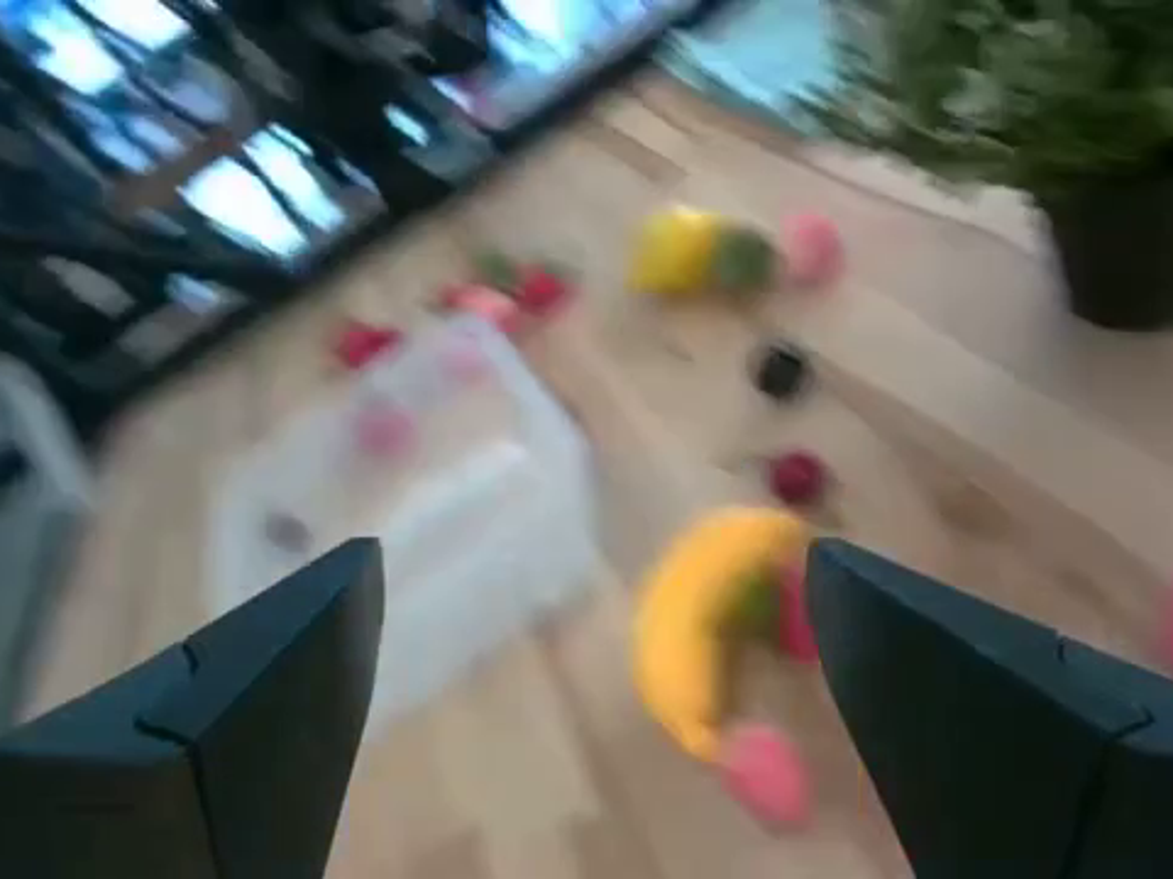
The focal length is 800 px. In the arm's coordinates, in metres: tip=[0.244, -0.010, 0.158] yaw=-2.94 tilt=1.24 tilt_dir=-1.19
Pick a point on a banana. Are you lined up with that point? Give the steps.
Banana: at (707, 623)
Spot straight below the gripper: below the picture
Gap right in the picture ≈ -0.028 m
Gap up in the picture ≈ 0.098 m
Picture right, in the arm's axes = (cos(yaw), sin(yaw)) = (cos(-2.94), sin(-2.94)) = (-0.980, -0.200)
Picture up, in the arm's axes = (-sin(yaw), cos(yaw)) = (0.200, -0.980)
Move = gap right × picture right + gap up × picture up = -0.028 × (-0.980, -0.200) + 0.098 × (0.200, -0.980) = (0.047, -0.090) m
Target = tip + move = (0.244, -0.010) + (0.047, -0.090) = (0.291, -0.100) m
Length of the move = √(0.047² + (-0.090)²) = 0.102 m
Lined up (within 0.02 m)? 0.102 ≥ 0.02, so no
